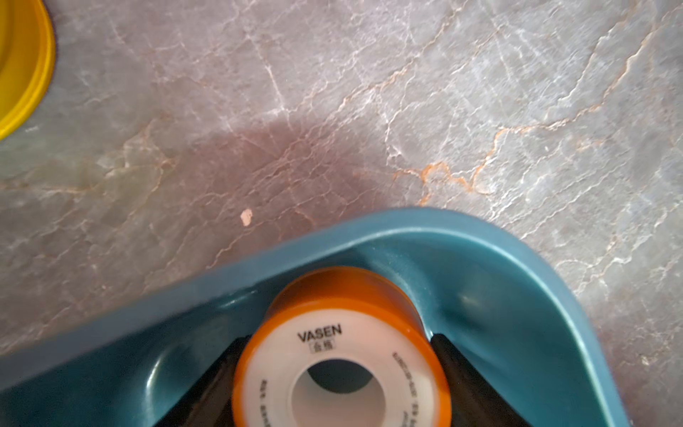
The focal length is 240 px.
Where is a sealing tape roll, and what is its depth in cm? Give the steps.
Location: (342, 321)
Opposite edges: (245, 346), (431, 346)
Size in pixels = 431 - 245 = 186 px
Physical size ≈ 5.2 cm
Depth = focal length · physical size / size in pixels = 240 · 5.2 / 186 = 6.7 cm
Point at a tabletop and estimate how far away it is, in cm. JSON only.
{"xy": [370, 92], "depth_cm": 12.5}
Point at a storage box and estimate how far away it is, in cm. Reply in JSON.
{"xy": [480, 236], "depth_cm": 5.8}
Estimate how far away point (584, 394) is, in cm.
6.2
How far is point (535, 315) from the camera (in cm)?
6.5
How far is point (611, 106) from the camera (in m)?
0.144
